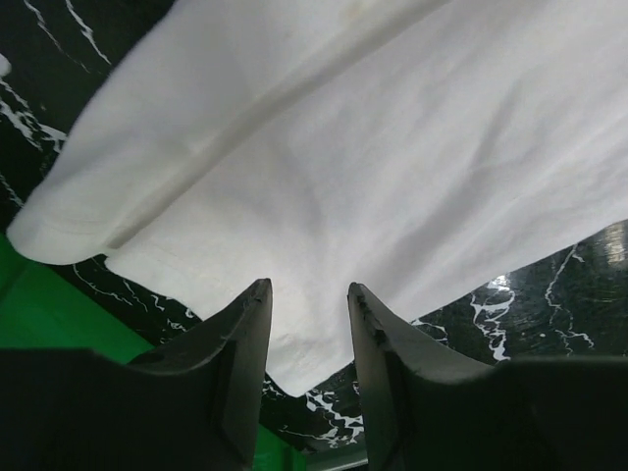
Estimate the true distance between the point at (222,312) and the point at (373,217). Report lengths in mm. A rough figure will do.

96 mm

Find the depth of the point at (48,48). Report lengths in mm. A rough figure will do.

131 mm

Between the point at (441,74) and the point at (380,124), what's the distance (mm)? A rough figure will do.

27 mm

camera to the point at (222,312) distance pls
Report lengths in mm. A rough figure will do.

105 mm

